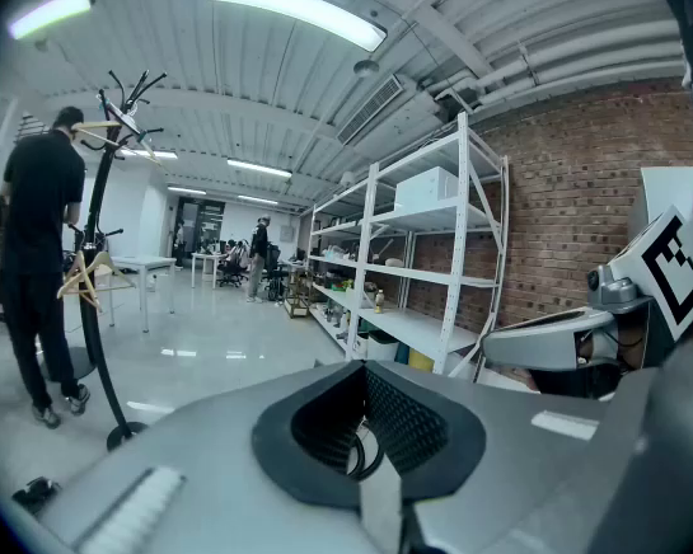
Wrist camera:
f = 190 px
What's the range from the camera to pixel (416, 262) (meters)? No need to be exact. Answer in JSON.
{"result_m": 1.92}
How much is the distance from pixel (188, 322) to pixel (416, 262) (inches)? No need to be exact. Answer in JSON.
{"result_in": 113}
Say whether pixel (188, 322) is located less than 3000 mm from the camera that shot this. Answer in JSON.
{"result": true}
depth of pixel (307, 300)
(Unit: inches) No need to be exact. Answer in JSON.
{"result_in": 132}
